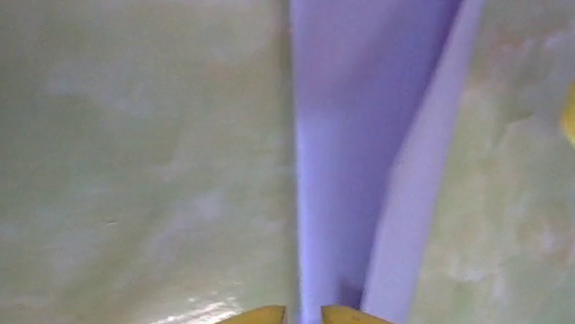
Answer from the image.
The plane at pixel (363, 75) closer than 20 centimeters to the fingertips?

Yes

